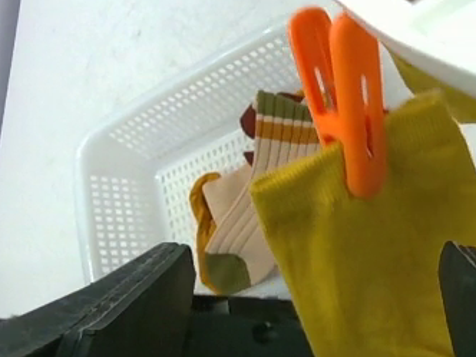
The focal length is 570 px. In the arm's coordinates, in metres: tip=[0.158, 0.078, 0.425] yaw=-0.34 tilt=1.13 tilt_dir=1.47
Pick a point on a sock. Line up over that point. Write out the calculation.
Sock: at (356, 258)
Spot straight below the gripper: (355, 256)
Gap right in the picture ≈ -0.001 m
Gap up in the picture ≈ -0.001 m
Picture right, in the arm's axes = (cos(yaw), sin(yaw)) = (cos(-0.34), sin(-0.34)) = (0.943, -0.333)
Picture up, in the arm's axes = (-sin(yaw), cos(yaw)) = (0.333, 0.943)
Move = gap right × picture right + gap up × picture up = -0.001 × (0.943, -0.333) + (-0.001) × (0.333, 0.943) = (-0.001, -0.001) m
Goal = tip + move = (0.158, 0.078) + (-0.001, -0.001) = (0.157, 0.077) m
Distance to move = √((-0.001)² + (-0.001)²) = 0.001 m
Lined up before the move (within 0.02 m)? 0.001 < 0.02, so yes
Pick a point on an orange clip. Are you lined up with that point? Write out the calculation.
Orange clip: at (337, 56)
Spot straight below the gripper: (355, 256)
Gap right in the picture ≈ 0.014 m (measured in the arm's xy plane; from this camera angle, the point appears left of the landing spot)
Gap up in the picture ≈ 0.047 m
Picture right, in the arm's axes = (cos(yaw), sin(yaw)) = (cos(-0.34), sin(-0.34)) = (0.943, -0.333)
Picture up, in the arm's axes = (-sin(yaw), cos(yaw)) = (0.333, 0.943)
Move = gap right × picture right + gap up × picture up = 0.014 × (0.943, -0.333) + 0.047 × (0.333, 0.943) = (0.029, 0.040) m
Goal = tip + move = (0.158, 0.078) + (0.029, 0.040) = (0.187, 0.118) m
Distance to move = √(0.029² + 0.040²) = 0.049 m
Lined up (within 0.02 m)? 0.049 ≥ 0.02, so no
